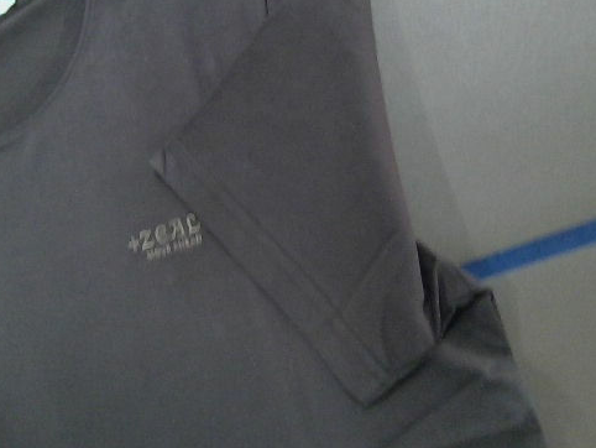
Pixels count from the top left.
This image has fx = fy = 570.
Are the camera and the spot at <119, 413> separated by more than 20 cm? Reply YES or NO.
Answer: YES
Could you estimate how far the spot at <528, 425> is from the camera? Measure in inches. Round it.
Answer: 10 in
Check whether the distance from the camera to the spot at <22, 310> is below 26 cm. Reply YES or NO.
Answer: NO
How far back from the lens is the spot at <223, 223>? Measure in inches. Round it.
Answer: 12 in
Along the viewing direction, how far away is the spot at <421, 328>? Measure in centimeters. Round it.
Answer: 26 cm
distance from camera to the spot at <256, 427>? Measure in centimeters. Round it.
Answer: 30 cm
